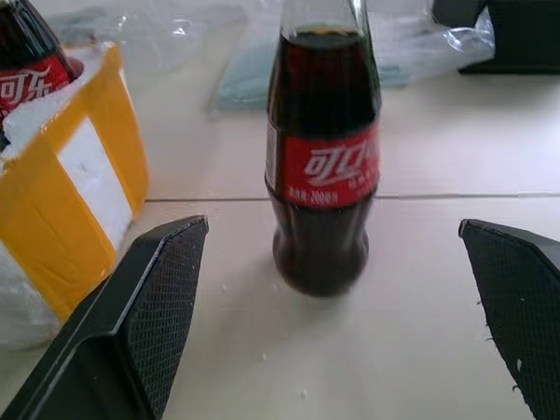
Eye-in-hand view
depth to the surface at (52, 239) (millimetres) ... 169
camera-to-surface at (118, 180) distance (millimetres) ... 228
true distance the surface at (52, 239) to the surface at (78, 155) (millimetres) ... 46
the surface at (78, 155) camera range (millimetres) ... 186
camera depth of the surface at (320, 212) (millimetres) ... 163
